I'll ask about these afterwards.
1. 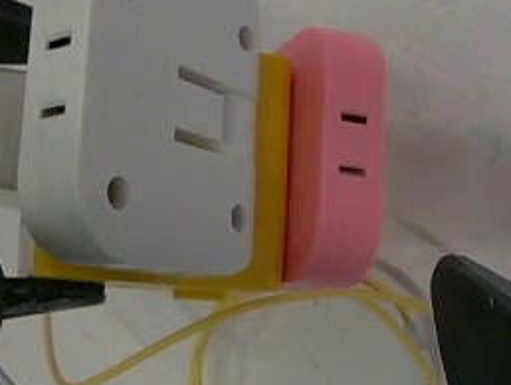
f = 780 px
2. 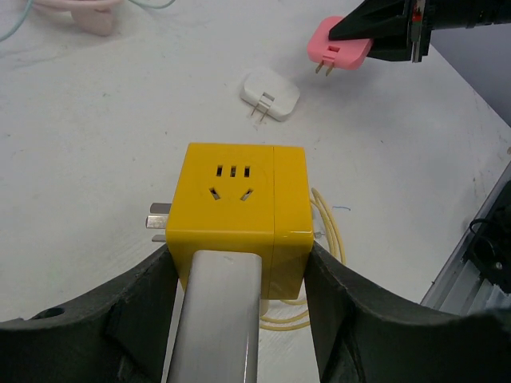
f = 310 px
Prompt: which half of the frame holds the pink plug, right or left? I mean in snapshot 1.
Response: right

